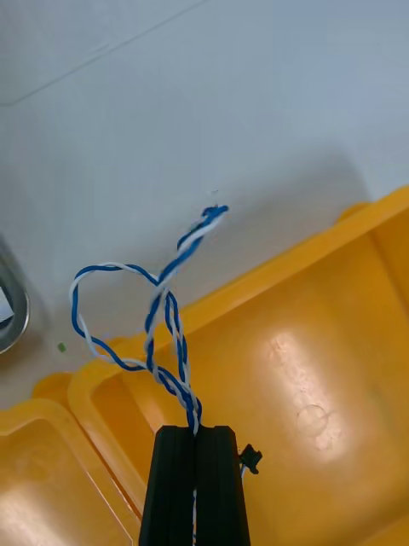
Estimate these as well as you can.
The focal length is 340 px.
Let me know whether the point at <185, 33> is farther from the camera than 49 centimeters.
No
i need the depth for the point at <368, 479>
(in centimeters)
It's 33.5 centimeters away.
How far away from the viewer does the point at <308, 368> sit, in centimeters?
I'd estimate 31.6 centimeters.
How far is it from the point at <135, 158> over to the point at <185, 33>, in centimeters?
I'd say 11.0 centimeters.
